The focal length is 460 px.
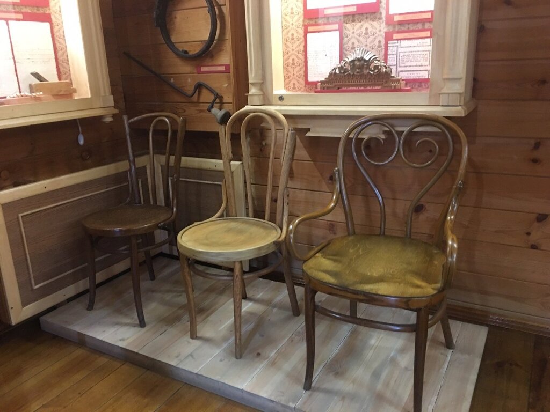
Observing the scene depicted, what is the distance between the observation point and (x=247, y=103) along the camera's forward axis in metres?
2.18

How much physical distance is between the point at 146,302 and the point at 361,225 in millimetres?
1071

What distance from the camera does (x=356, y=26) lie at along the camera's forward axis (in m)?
1.84

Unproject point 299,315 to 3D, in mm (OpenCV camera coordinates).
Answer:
(109, 477, 2020)

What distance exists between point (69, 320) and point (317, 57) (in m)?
1.59

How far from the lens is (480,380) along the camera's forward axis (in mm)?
1622

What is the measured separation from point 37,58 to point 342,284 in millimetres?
1691

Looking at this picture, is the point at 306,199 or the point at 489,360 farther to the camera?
the point at 306,199

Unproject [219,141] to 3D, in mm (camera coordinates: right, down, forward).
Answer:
(-256, -299, 2152)

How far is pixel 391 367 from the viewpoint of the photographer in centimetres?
166

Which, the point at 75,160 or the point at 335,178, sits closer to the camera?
the point at 335,178

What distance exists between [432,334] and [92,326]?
143 cm

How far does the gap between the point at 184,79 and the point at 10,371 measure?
1463 millimetres

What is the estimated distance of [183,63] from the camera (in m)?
2.21

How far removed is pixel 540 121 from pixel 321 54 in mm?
870

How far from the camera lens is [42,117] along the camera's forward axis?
194 centimetres

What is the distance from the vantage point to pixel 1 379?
1780mm

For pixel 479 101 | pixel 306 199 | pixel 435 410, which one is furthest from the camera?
pixel 306 199

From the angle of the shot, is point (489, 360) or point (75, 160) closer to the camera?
point (489, 360)

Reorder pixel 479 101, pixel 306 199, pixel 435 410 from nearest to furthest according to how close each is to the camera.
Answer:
pixel 435 410 → pixel 479 101 → pixel 306 199

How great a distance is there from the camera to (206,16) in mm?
2072

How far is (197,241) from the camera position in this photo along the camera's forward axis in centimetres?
174

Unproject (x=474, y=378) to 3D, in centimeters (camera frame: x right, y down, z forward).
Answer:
(69, 59, 159)
